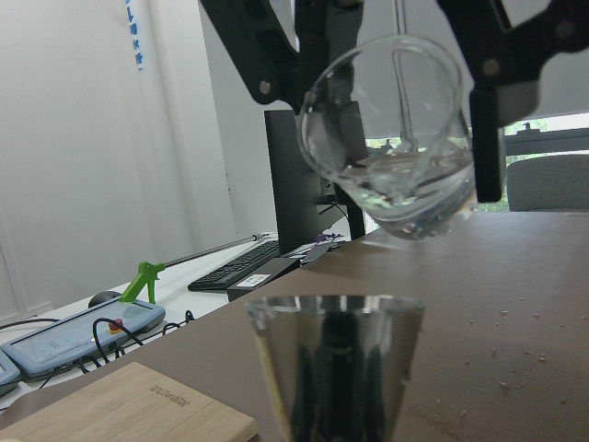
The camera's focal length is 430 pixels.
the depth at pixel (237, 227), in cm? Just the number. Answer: 246.1
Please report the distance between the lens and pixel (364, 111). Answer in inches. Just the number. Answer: 5.6
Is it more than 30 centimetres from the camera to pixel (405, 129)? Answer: No
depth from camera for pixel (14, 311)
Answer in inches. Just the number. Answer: 86.9
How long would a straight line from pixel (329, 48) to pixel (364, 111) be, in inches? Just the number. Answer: 1.3
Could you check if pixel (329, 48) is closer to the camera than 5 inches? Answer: No
